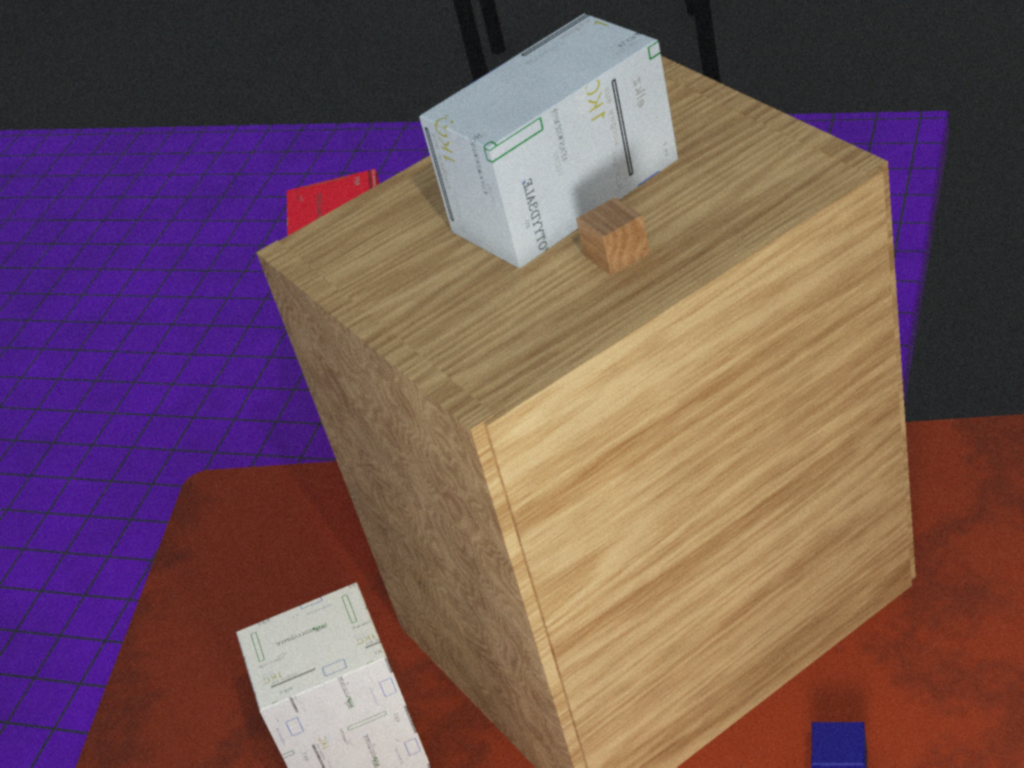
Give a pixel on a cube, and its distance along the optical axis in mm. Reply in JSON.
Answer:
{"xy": [613, 236], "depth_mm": 811}

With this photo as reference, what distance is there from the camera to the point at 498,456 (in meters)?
0.770

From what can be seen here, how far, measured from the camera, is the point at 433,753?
103.2cm

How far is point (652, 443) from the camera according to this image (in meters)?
0.833

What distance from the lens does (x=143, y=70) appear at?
10.951 ft

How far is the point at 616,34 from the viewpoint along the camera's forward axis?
2.803 ft

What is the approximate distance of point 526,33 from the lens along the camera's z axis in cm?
311.5

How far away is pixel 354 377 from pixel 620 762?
0.924 ft

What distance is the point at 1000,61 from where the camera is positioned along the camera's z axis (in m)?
2.699

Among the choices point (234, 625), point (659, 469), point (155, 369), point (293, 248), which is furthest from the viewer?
point (155, 369)

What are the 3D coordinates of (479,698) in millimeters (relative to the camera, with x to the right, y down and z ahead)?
(-21, 203, 1035)

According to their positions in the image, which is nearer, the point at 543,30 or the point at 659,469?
the point at 659,469

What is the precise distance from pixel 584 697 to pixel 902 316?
19.83 inches

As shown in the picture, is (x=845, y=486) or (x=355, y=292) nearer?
(x=355, y=292)

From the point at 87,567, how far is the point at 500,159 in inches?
23.49

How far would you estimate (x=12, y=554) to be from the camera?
4.155ft

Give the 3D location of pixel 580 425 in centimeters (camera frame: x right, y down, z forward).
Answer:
(3.4, 2.1, 79.4)

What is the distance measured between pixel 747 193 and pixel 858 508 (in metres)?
0.231
